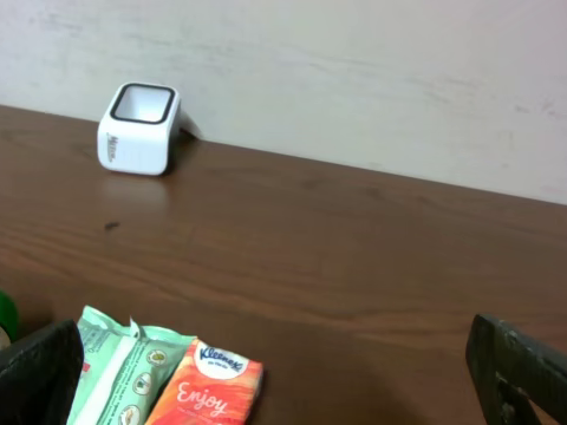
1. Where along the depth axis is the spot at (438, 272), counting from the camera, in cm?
Depth: 41.5 cm.
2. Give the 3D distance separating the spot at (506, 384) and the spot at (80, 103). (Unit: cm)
Best guess: 68.6 cm.
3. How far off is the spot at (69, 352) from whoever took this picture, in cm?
Somewhere near 8.8 cm.
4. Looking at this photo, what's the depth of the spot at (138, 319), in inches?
It's roughly 11.7 in from the lens.
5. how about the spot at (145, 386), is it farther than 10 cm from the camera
yep
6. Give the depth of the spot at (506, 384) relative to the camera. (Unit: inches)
Estimated at 3.3 in.
